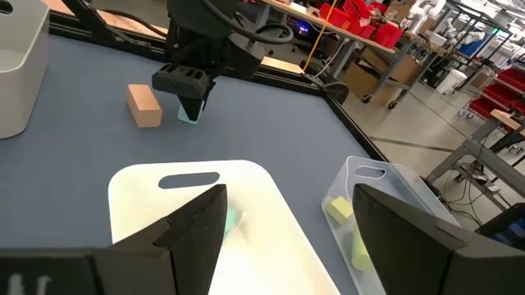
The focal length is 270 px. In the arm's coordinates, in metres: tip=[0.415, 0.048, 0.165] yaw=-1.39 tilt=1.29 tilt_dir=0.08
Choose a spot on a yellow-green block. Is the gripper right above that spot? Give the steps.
Yellow-green block: at (340, 209)
Spot straight below the gripper: below the image
Gap right in the image ≈ 0.140 m
Gap up in the image ≈ 0.141 m
Image right, in the arm's axes = (cos(yaw), sin(yaw)) = (cos(-1.39), sin(-1.39)) = (0.180, -0.984)
Image up, in the arm's axes = (-sin(yaw), cos(yaw)) = (0.984, 0.180)
Move = gap right × image right + gap up × image up = 0.140 × (0.180, -0.984) + 0.141 × (0.984, 0.180) = (0.164, -0.112) m
New position = tip + move = (0.415, 0.048) + (0.164, -0.112) = (0.579, -0.064) m
Length of the move = √(0.164² + (-0.112)²) = 0.199 m
Lined up (within 0.02 m)? 0.199 ≥ 0.02, so no
